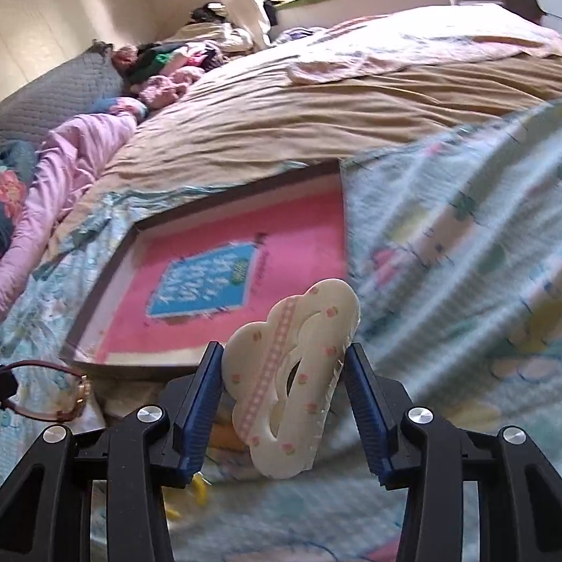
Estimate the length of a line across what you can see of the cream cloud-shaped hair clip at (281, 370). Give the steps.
Actual span ≈ 4.1 cm
Edge pixels: (224, 352), (334, 388)
Span in the image = √((334 − 224)² + (388 − 352)²) = 116 px
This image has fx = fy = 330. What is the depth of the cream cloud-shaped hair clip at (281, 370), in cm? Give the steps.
Depth = focal length × actual span ÷ span in the image = 330 × 4.1 ÷ 116 = 11.7 cm
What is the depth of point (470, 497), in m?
0.104
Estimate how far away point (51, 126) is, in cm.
130.0
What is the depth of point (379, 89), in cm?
51.8
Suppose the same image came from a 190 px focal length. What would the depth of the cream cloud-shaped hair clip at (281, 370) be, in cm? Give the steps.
Depth = focal length × actual span ÷ span in the image = 190 × 4.1 ÷ 116 = 6.7 cm
